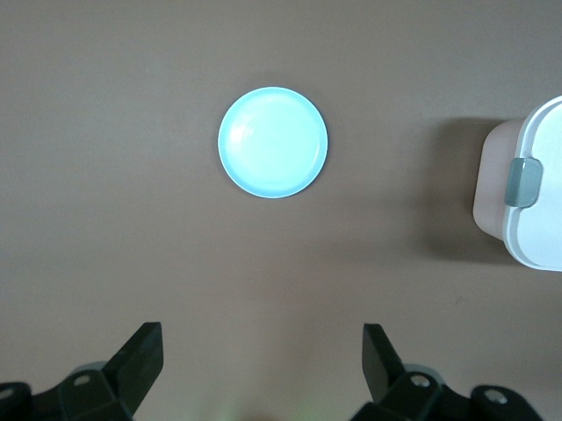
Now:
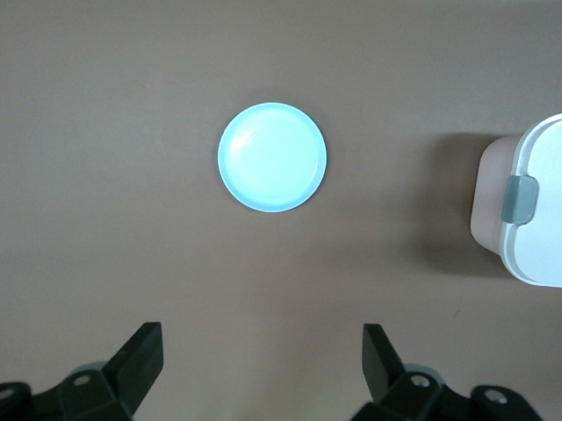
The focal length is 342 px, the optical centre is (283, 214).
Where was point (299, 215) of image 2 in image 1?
[301, 201]
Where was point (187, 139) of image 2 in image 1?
[187, 125]
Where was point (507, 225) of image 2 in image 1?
[511, 209]
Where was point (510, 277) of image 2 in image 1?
[514, 262]
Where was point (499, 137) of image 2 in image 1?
[502, 121]
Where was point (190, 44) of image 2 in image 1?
[190, 28]
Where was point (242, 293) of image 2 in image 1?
[244, 280]
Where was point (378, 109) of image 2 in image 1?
[379, 93]
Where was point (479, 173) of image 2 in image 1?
[482, 157]
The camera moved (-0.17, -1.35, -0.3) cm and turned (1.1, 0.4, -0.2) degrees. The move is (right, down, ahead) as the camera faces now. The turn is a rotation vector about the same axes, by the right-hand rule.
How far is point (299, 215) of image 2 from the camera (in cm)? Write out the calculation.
In image 1: (301, 201)
Lens distortion: small
Corrected for the turn = (301, 201) rotated by (-1.1, -0.4, 0.2) degrees = (299, 208)
Disparity in y = 208 − 215 = -7 px, too small to triangulate
Depth ≈ 61.5 cm
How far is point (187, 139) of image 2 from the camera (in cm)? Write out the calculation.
In image 1: (187, 125)
Lens distortion: small
Corrected for the turn = (187, 125) rotated by (-1.1, -0.4, 0.2) degrees = (185, 131)
Disparity in y = 131 − 139 = -8 px, too small to triangulate
Depth ≈ 59.5 cm
